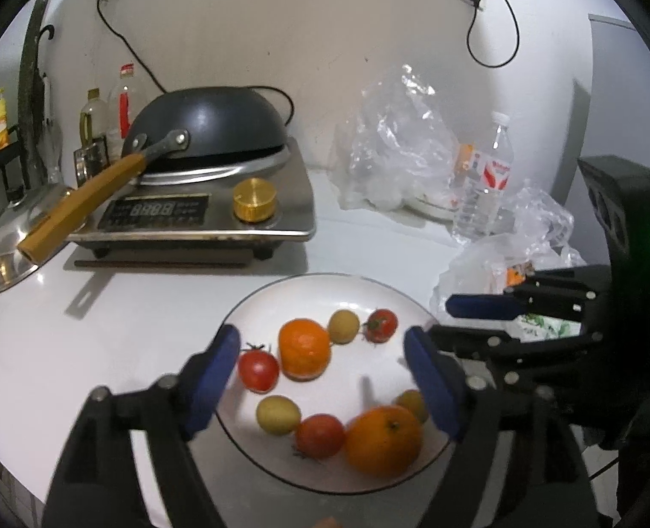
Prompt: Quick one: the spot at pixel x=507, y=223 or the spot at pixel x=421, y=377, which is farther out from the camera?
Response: spot at pixel x=507, y=223

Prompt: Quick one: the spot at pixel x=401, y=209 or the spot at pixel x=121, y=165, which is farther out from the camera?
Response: spot at pixel x=401, y=209

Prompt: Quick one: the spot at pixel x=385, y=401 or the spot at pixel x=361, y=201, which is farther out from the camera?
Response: spot at pixel x=361, y=201

